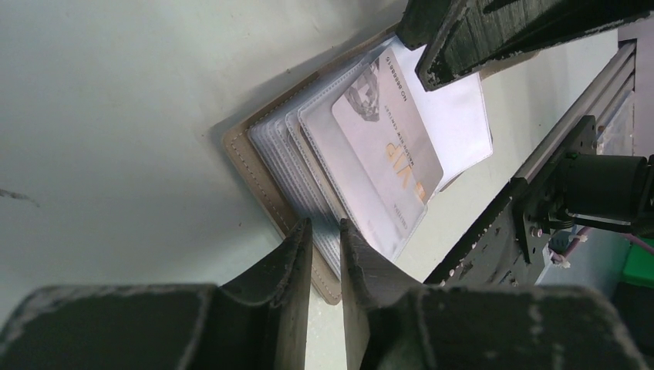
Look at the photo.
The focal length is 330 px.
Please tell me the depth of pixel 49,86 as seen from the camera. 9.9 centimeters
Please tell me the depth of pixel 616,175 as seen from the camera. 30.0 centimeters
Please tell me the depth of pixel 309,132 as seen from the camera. 13.1 centimeters
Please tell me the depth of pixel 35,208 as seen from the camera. 10.1 centimeters
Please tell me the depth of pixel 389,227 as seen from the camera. 16.7 centimeters
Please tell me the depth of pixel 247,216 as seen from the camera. 14.4 centimeters
